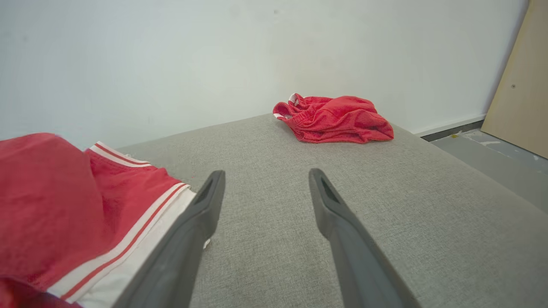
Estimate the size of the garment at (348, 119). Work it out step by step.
True span: about 18.6 cm
Endpoints: (275, 116), (388, 122)
Apparent span = sqrt((388 - 275)^2 + (122 - 116)^2) = 113 px
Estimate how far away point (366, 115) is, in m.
0.32
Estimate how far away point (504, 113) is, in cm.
80.1
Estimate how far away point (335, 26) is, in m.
0.57
